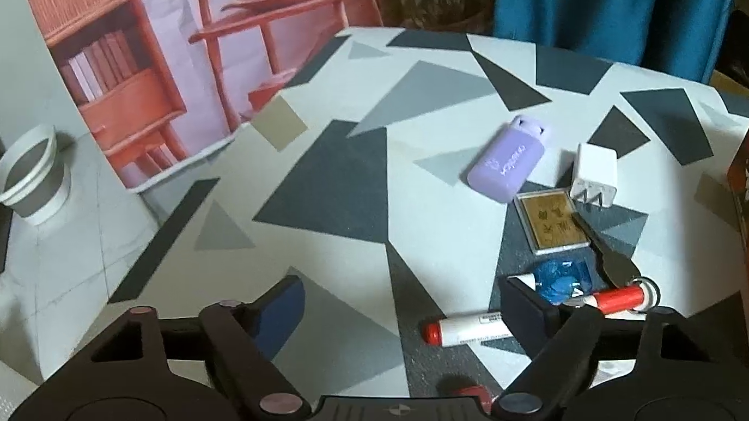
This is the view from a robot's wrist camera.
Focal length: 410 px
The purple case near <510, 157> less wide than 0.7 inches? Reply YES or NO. NO
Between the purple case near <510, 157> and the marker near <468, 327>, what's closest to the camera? I'd say the marker.
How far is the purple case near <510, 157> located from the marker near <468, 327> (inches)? Roughly 5.7 inches.
